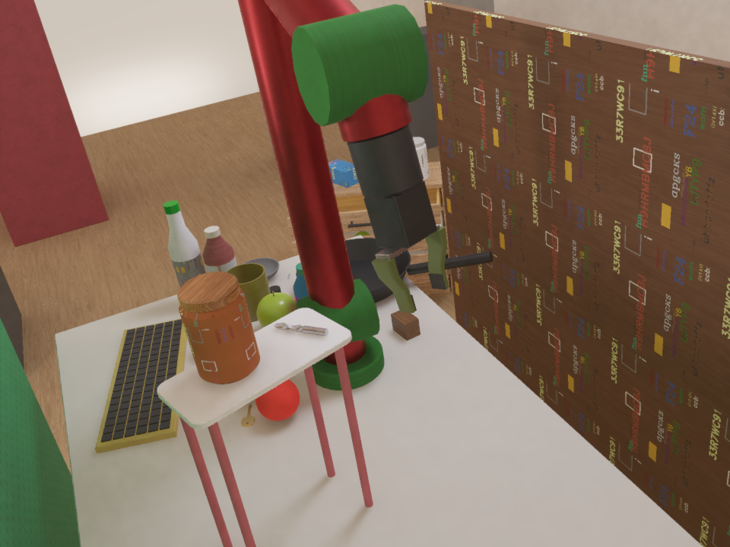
- Euclidean distance the bottle seen at (182,245) to the keyboard seen at (138,385): 0.31 m
- estimated depth of the bottle seen at (182,245): 1.51 m
- depth of point (379,308): 1.48 m
- camera range to the keyboard seen at (138,385): 1.34 m
- the jar seen at (218,327) depth (from camera): 0.81 m
